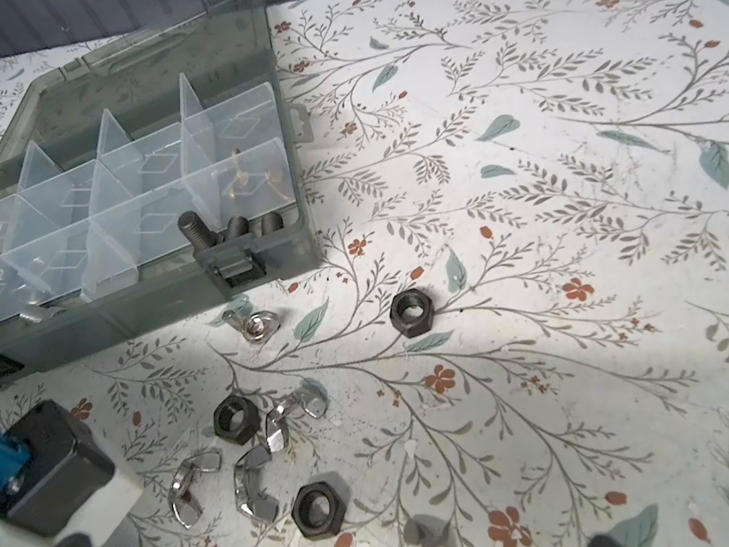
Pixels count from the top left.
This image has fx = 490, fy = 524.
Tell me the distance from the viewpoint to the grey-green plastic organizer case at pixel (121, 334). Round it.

33 cm

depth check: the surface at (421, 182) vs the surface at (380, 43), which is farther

the surface at (380, 43)

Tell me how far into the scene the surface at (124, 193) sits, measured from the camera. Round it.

37 cm

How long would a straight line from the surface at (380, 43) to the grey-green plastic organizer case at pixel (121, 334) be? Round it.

32 cm

